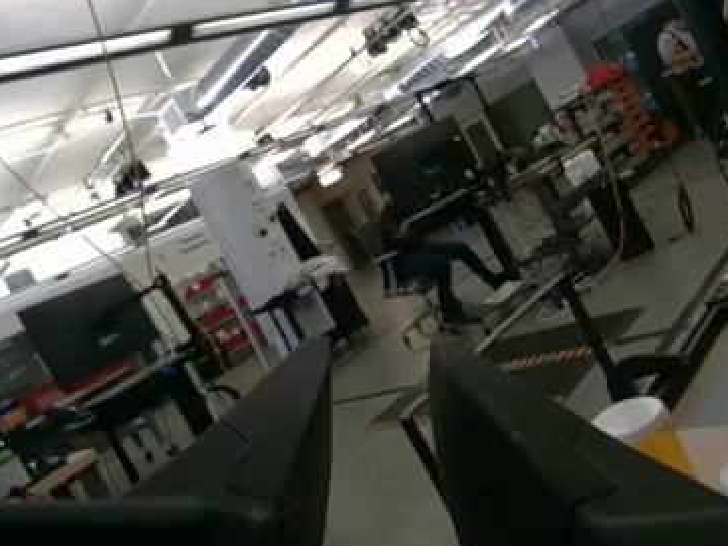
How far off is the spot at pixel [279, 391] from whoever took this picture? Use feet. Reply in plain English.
Around 0.3 ft.
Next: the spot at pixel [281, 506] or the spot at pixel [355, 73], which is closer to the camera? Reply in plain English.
The spot at pixel [281, 506] is closest.
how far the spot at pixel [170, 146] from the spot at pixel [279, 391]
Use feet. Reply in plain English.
approx 14.3 ft
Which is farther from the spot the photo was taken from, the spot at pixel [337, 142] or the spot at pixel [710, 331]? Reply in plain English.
The spot at pixel [337, 142] is further away.
